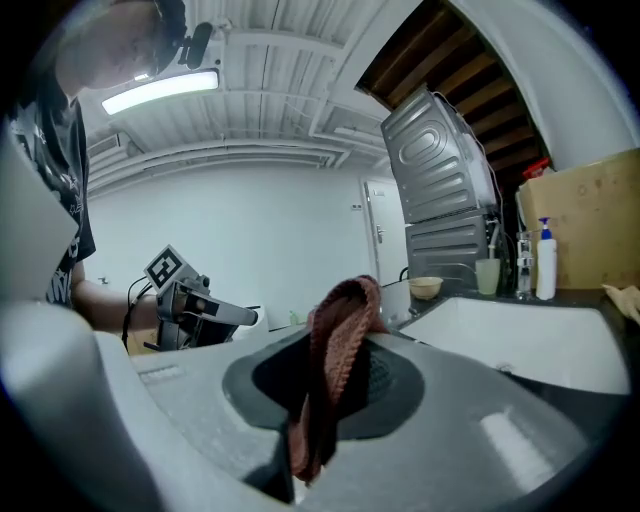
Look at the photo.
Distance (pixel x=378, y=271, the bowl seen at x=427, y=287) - 2.3 m.
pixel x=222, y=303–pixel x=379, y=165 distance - 3.2 m.
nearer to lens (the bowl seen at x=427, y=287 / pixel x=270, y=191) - The bowl seen at x=427, y=287.
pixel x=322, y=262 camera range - 2.3 m.
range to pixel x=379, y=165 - 2.6 m.
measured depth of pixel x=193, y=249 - 1.6 m.
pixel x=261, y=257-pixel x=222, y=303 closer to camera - Pixel x=222, y=303.
